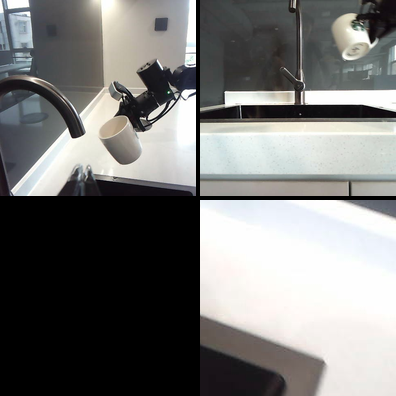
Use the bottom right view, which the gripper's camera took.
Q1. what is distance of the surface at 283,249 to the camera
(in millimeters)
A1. about 389 mm

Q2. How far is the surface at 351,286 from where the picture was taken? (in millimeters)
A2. about 379 mm

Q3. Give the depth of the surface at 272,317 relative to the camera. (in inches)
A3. about 13.7 in

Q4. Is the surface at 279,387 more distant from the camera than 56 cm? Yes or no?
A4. no

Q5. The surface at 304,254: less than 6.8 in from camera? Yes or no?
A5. no

